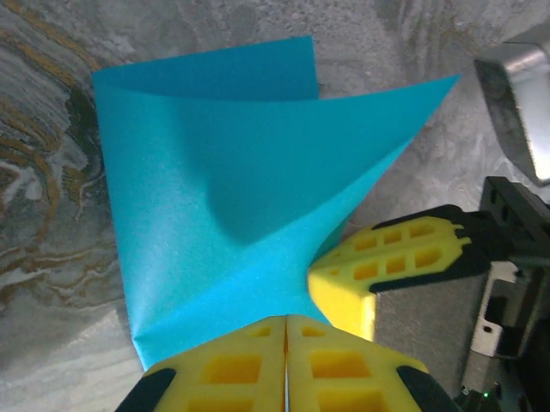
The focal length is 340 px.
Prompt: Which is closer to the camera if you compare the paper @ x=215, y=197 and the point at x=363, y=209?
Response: The paper @ x=215, y=197

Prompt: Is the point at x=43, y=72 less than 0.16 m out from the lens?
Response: Yes

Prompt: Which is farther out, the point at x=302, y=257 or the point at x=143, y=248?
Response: The point at x=302, y=257

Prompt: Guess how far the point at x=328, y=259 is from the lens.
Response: 0.149 m

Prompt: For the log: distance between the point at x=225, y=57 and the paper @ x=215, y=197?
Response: 0.045 m

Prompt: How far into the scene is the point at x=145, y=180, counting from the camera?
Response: 0.094 m

